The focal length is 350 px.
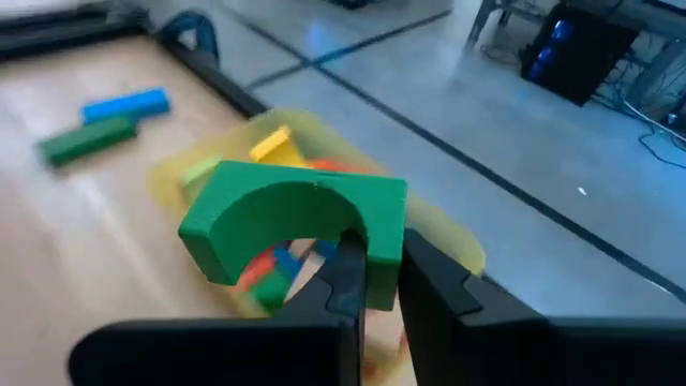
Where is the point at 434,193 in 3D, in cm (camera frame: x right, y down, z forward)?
(39.3, 0.4, 145.7)

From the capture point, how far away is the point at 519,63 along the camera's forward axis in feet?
7.79

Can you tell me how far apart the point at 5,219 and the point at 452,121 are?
1.81m

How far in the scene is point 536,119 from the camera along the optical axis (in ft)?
6.32

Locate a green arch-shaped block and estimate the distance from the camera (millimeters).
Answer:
[289, 209], 108 millimeters

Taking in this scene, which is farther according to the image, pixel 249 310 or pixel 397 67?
pixel 397 67

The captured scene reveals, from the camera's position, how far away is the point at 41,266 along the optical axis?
229 mm

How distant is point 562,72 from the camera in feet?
6.75

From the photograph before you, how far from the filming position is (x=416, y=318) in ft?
0.25

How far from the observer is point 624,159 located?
1782 millimetres

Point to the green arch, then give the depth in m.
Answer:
(383, 232), 0.090 m

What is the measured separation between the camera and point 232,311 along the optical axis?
0.738 ft

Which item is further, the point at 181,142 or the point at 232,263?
the point at 181,142

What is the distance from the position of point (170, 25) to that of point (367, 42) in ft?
6.92

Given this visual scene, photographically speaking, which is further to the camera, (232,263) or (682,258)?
(682,258)

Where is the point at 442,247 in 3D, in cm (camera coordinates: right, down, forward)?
(6.5, 3.5, 22.3)

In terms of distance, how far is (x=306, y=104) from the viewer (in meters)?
1.75

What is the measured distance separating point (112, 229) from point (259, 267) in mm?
127

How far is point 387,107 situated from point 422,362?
6.021 feet
